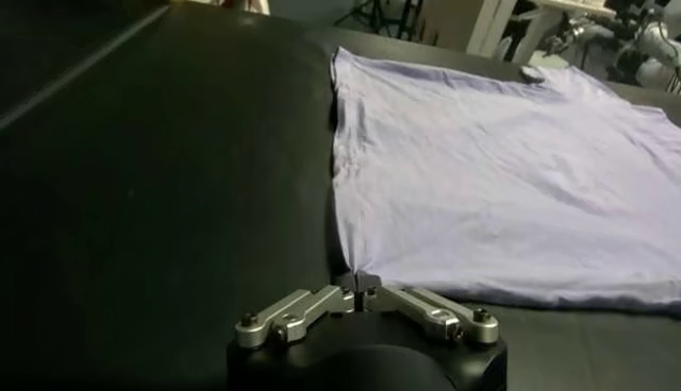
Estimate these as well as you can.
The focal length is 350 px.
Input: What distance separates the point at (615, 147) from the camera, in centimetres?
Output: 44.3 cm.
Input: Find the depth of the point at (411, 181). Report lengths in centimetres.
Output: 31.6 cm.
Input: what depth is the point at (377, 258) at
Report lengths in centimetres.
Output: 26.3 cm.
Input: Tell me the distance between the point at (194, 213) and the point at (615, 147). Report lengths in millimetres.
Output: 502 mm.
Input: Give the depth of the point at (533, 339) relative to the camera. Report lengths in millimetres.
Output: 224 mm.
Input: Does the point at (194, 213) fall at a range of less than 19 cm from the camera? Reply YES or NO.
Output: NO.
